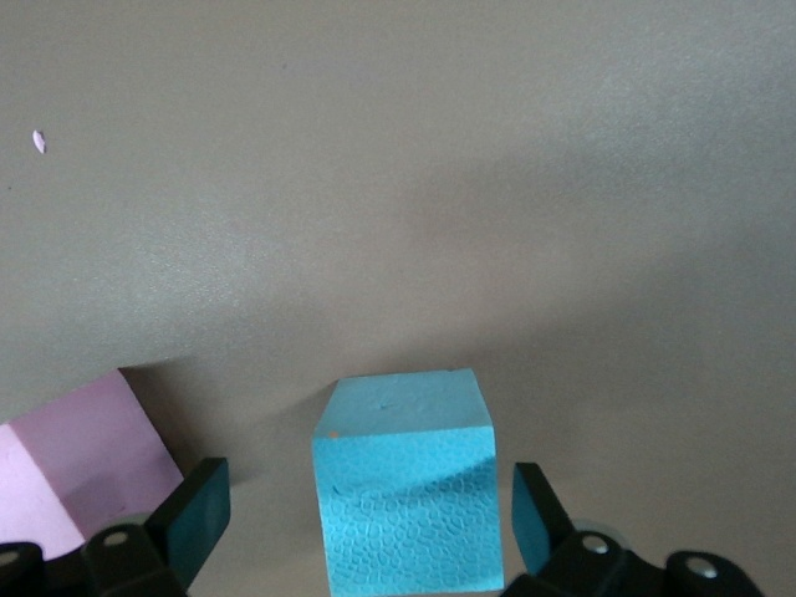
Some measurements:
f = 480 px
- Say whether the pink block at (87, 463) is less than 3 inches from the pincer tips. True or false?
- false
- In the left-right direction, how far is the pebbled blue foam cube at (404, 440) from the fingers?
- My estimate is 0.011 meters right.
